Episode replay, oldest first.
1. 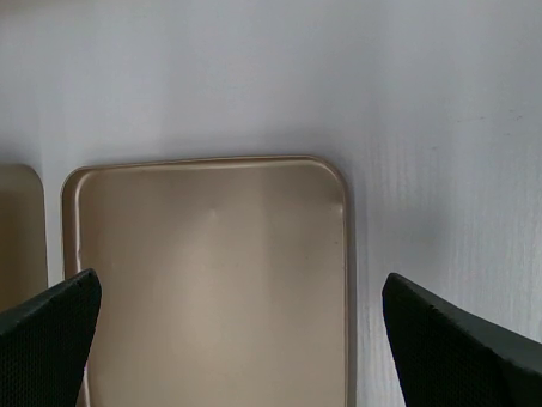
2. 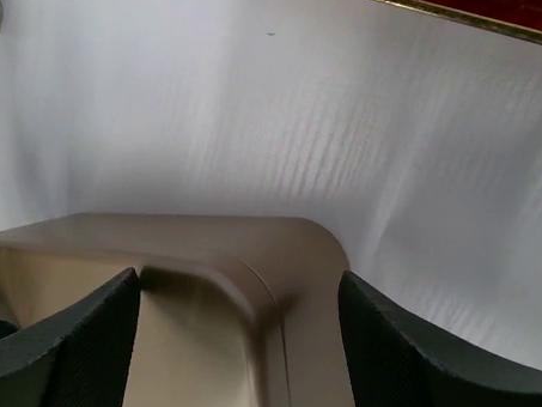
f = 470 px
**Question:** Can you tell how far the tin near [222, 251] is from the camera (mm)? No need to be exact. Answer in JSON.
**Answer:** {"estimate_mm": 144}

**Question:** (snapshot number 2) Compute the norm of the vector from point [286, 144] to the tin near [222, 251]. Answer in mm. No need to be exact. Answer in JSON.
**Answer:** {"estimate_mm": 58}

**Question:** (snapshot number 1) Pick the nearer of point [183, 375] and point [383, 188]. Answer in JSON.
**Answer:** {"estimate": "point [383, 188]"}

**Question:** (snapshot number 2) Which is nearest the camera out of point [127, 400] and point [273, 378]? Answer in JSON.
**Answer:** {"estimate": "point [273, 378]"}

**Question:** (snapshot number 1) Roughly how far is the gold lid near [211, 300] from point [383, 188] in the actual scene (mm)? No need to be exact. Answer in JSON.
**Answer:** {"estimate_mm": 117}

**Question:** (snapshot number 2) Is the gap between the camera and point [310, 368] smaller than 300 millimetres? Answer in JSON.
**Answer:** {"estimate": true}

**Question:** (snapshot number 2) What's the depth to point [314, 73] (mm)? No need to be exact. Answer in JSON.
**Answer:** {"estimate_mm": 171}

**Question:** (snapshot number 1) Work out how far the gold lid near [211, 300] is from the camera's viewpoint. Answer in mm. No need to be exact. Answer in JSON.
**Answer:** {"estimate_mm": 272}

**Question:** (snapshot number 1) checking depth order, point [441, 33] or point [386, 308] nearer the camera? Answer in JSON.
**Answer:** {"estimate": "point [386, 308]"}

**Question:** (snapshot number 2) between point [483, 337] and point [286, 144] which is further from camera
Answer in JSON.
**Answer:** {"estimate": "point [286, 144]"}

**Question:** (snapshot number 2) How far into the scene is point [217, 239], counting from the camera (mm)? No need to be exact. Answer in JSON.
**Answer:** {"estimate_mm": 161}

